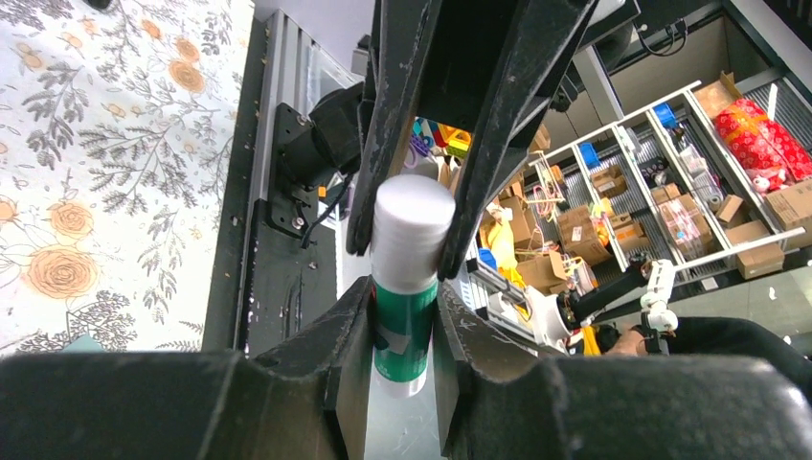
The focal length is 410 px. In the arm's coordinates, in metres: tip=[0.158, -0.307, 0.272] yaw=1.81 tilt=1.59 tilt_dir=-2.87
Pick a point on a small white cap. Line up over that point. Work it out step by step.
Small white cap: at (413, 200)
Where the gripper would land: (97, 427)
Gap right in the picture ≈ -0.042 m, after correcting for the viewing angle (in raw pixels, the point is right of the landing spot)
Gap up in the picture ≈ -0.016 m, after correcting for the viewing angle (in raw pixels, the point is above the landing spot)
Picture right, in the arm's axes = (cos(yaw), sin(yaw)) = (cos(1.81), sin(1.81)) = (-0.237, 0.972)
Picture up, in the arm's axes = (-sin(yaw), cos(yaw)) = (-0.972, -0.237)
Move = gap right × picture right + gap up × picture up = -0.042 × (-0.237, 0.972) + (-0.016) × (-0.972, -0.237) = (0.026, -0.037) m
New position = tip + move = (0.158, -0.307) + (0.026, -0.037) = (0.184, -0.344) m
Length of the move = √(0.026² + (-0.037)²) = 0.045 m
Lined up before the move (within 0.02 m)? 0.045 ≥ 0.02, so no
